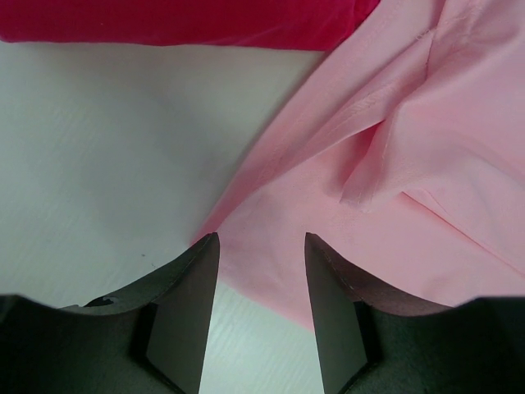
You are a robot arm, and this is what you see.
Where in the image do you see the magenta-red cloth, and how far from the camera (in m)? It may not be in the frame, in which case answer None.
[180, 20], 0.13 m

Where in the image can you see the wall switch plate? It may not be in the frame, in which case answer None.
None

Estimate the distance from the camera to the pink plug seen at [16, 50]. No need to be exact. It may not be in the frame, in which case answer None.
None

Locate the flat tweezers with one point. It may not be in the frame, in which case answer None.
None

